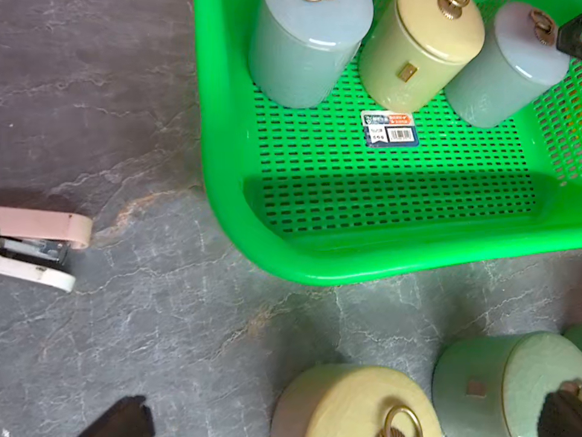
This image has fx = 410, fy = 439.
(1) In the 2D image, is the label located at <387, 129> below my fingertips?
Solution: no
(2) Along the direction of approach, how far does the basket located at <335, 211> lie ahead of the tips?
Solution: 22.2 centimetres
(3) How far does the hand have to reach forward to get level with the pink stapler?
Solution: 13.1 centimetres
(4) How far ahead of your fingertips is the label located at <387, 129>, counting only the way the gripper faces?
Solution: 29.4 centimetres
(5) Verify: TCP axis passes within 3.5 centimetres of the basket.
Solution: no
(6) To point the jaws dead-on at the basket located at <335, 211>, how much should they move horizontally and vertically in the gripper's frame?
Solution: left 0.7 centimetres / down 8.0 centimetres
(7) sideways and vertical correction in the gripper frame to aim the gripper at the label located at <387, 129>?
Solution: right 4.0 centimetres / down 4.0 centimetres
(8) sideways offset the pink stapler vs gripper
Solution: left 18.9 centimetres
